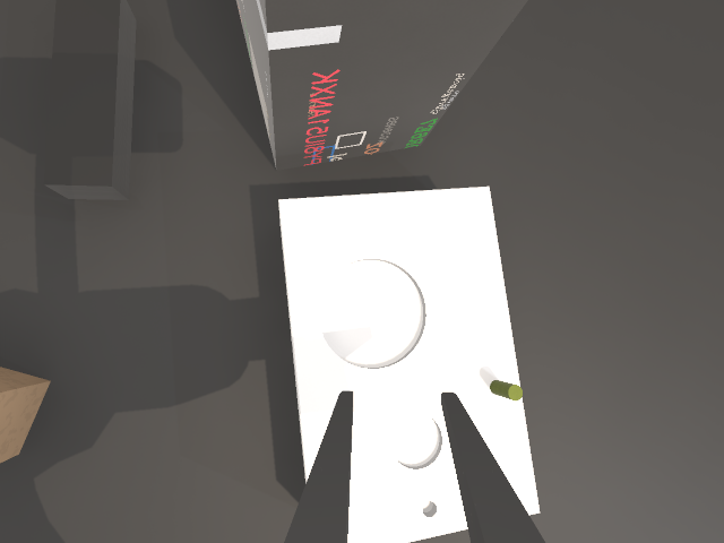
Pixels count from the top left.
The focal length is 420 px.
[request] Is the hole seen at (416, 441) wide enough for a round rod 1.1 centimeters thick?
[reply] yes
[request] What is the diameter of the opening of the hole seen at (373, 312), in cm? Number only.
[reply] 4.6
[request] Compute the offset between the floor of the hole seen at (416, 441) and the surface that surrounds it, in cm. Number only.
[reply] 0.3
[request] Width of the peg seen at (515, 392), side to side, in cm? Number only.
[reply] 0.6
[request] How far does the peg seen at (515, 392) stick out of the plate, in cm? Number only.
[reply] 1.5
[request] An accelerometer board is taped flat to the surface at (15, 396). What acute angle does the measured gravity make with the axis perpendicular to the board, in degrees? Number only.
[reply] 90
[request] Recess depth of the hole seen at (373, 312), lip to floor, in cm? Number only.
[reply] 0.4
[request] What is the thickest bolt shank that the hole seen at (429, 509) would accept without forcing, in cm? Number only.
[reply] 0.6
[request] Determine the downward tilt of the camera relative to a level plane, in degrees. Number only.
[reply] 78
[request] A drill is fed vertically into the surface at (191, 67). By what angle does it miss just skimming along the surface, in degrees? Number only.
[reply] 90
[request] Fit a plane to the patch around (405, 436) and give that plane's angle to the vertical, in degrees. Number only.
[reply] 90
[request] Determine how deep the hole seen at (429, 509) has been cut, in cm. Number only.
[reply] 0.5
